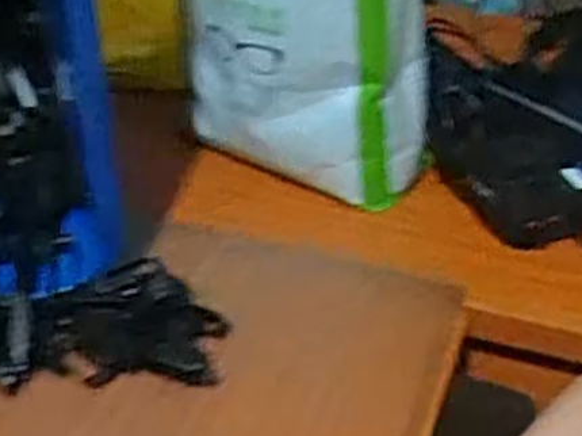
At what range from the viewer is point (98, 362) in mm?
605

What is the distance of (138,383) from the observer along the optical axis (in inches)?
23.57

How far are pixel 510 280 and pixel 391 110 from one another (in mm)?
154

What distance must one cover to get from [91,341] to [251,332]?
0.104 metres

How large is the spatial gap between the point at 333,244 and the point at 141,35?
0.982 ft

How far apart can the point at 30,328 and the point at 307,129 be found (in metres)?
0.262

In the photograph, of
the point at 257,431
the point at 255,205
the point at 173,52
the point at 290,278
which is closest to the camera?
the point at 257,431

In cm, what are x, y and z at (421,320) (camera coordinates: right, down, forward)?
(8.8, 6.9, 66.4)

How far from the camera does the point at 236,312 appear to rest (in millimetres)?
650

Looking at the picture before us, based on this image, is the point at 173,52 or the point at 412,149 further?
the point at 173,52

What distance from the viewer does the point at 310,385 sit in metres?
0.622

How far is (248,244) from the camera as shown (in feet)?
2.409

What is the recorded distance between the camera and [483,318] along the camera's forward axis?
66.0 cm

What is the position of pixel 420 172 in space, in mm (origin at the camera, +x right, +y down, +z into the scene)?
(105, -37, 790)

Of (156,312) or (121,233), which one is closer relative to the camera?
(156,312)

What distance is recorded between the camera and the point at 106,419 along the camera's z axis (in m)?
0.583

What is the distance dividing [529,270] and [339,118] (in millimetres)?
178

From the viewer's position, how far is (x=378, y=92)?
2.353 feet

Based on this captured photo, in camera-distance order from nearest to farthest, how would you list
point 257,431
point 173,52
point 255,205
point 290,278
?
point 257,431, point 290,278, point 255,205, point 173,52

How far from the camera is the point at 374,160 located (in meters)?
0.755

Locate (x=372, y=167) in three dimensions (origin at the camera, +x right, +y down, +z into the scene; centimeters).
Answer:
(6.4, -4.0, 75.9)

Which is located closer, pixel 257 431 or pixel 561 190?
pixel 257 431

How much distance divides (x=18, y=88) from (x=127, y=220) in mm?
134
